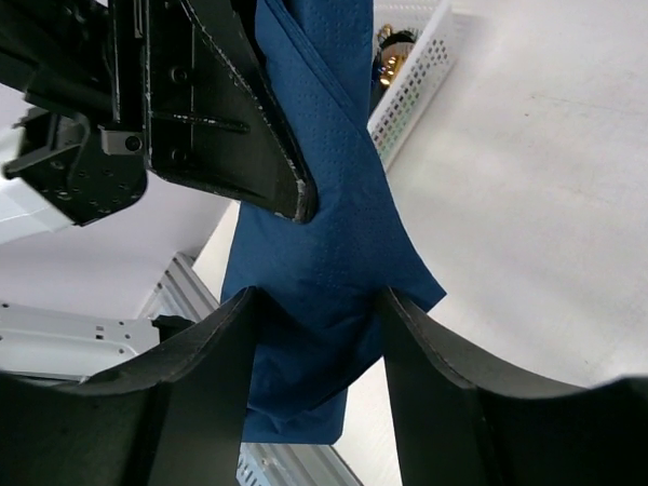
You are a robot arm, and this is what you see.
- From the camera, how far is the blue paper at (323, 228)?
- The depth is 12.6 centimetres.
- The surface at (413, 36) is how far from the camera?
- Maybe 53.8 centimetres.
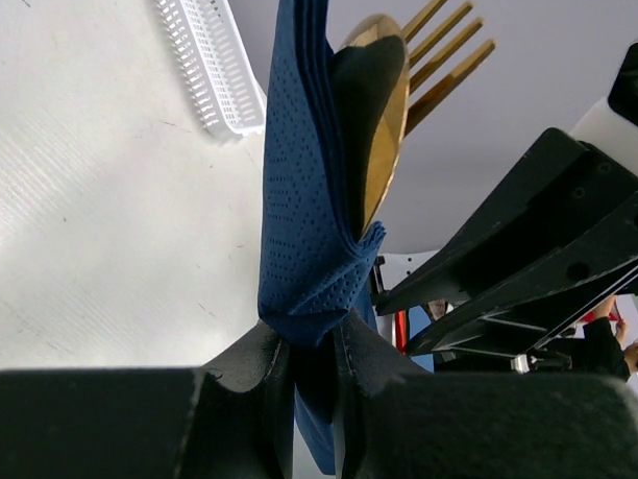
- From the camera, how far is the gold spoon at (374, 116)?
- The depth is 8.9 centimetres.
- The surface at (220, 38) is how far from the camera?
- Maybe 58.7 centimetres.
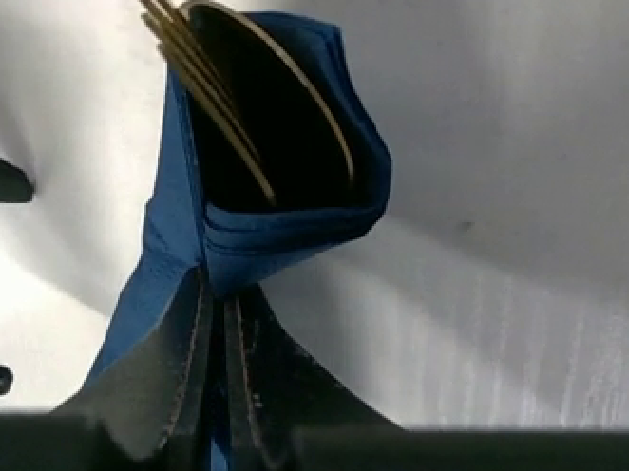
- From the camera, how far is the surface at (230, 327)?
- The depth is 11.2 centimetres.
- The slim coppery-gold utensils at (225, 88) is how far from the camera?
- Maybe 12.8 centimetres.
